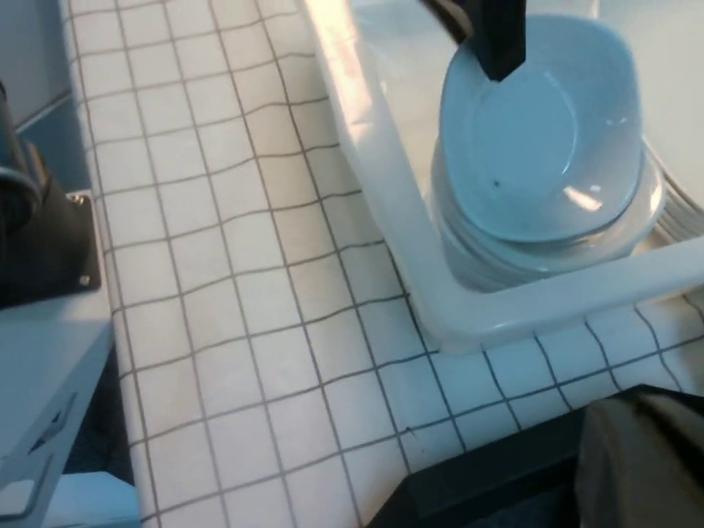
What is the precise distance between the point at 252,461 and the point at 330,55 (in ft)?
0.851

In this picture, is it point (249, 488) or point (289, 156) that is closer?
point (249, 488)

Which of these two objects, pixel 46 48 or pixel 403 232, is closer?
pixel 403 232

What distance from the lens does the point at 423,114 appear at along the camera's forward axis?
0.557m

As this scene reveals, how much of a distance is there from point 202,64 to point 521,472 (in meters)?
0.419

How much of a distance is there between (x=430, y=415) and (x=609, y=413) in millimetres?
354

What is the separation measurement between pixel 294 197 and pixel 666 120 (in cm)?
28.5

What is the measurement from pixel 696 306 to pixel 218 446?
35.1 centimetres

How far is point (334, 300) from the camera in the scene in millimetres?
483

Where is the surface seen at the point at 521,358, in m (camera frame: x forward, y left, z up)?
(0.462, -0.120, -0.066)

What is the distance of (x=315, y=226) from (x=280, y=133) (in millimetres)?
92

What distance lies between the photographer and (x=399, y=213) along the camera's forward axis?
354 millimetres

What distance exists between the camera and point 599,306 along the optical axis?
336 mm

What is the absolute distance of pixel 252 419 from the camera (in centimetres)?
44.3

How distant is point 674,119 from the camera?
19.12 inches

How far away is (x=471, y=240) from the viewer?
0.379 meters

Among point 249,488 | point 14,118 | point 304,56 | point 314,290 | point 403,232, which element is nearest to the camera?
point 403,232

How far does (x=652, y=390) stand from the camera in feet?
1.404

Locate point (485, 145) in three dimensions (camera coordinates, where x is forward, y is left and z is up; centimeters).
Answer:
(37.1, -7.5, 6.7)

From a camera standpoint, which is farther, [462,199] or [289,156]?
[289,156]

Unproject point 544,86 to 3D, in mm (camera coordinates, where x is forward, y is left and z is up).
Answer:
(374, -109, 101)

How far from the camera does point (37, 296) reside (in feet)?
1.568

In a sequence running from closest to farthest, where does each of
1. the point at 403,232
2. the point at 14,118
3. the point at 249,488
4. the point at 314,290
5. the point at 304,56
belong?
the point at 403,232, the point at 249,488, the point at 314,290, the point at 304,56, the point at 14,118
